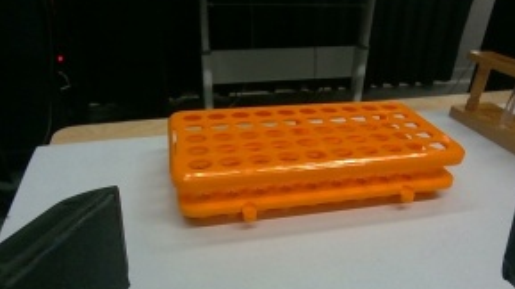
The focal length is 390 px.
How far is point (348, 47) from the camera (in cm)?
187.2
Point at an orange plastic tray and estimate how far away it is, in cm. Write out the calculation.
Pixel: (282, 156)
Edges: (170, 168), (463, 152)
Apparent size = sqrt((463 - 170)^2 + (168 - 152)^2) = 293 px
Real size ≈ 24.1 cm
Depth = focal length * real size / apparent size = 390 * 24.1 / 293 = 32.1 cm
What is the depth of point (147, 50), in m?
1.604
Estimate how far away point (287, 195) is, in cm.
30.7
